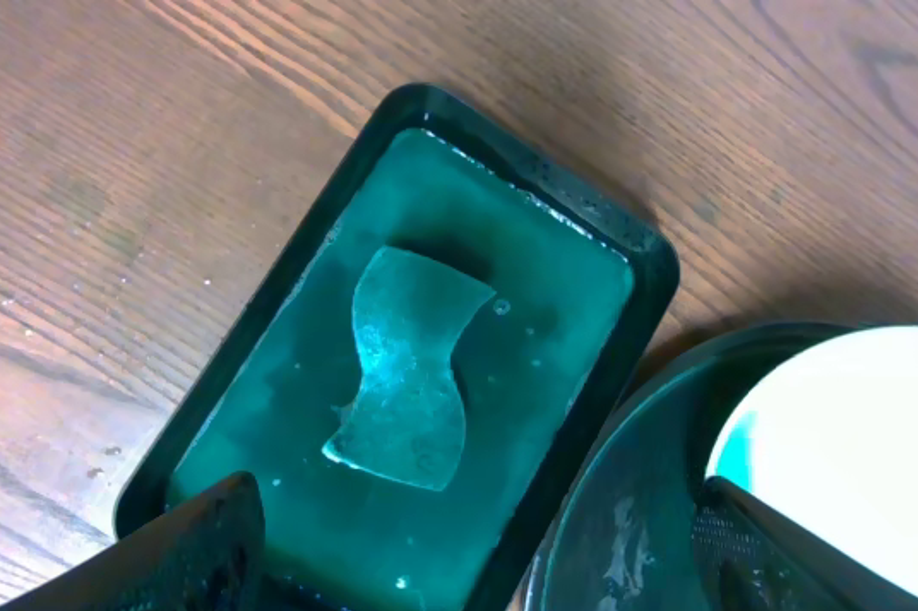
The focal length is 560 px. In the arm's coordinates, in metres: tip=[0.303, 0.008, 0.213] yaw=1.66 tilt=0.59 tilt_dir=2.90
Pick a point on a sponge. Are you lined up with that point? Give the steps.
Sponge: pixel (411, 370)
Going straight down, the gripper lands at: (396, 412)
Offset right in the image ≈ 0.008 m
Offset up in the image ≈ 0.022 m
Image right, in the arm's axes = (cos(yaw), sin(yaw)) = (cos(1.66), sin(1.66)) = (-0.089, 0.996)
Image up, in the arm's axes = (-sin(yaw), cos(yaw)) = (-0.996, -0.089)
Move = offset right × image right + offset up × image up = 0.008 × (-0.089, 0.996) + 0.022 × (-0.996, -0.089) = (-0.023, 0.006) m
Goal = tip + move = (0.303, 0.008) + (-0.023, 0.006) = (0.280, 0.014) m
Distance to move = √((-0.023)² + 0.006²) = 0.024 m
Lined up (within 0.02 m)? 0.024 ≥ 0.02, so no
